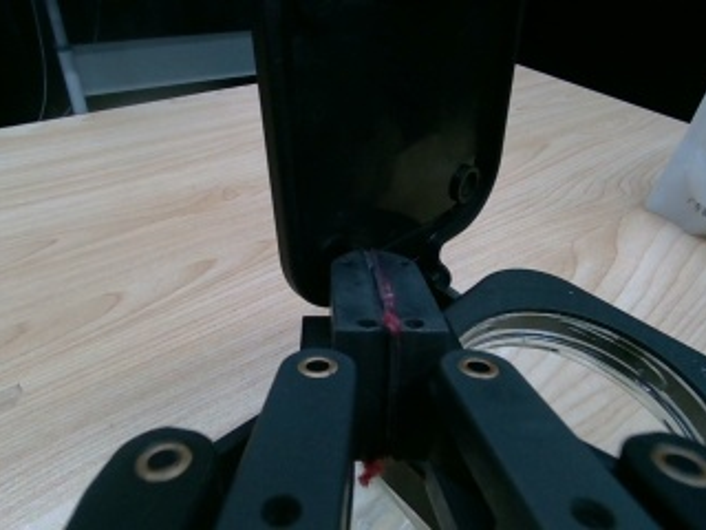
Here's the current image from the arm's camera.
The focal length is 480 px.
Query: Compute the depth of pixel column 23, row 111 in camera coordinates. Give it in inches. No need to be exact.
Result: 55
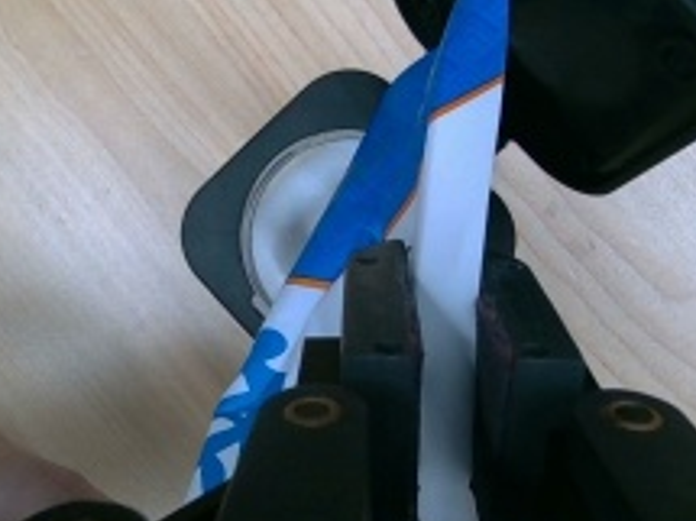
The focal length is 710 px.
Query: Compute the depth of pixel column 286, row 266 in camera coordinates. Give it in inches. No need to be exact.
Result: 8
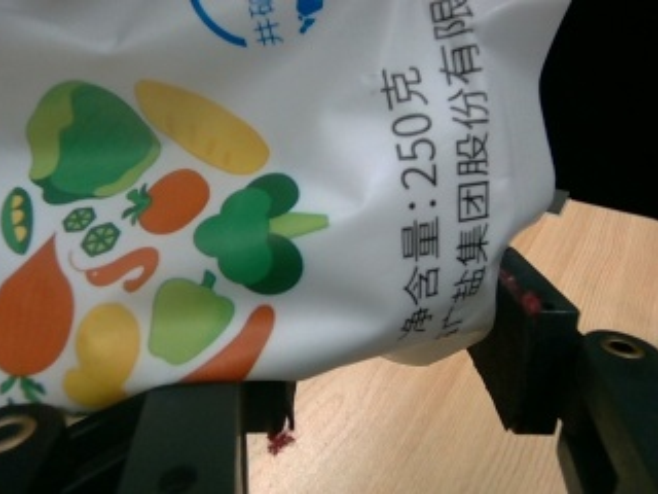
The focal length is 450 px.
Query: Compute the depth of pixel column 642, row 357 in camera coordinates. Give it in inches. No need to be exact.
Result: 3
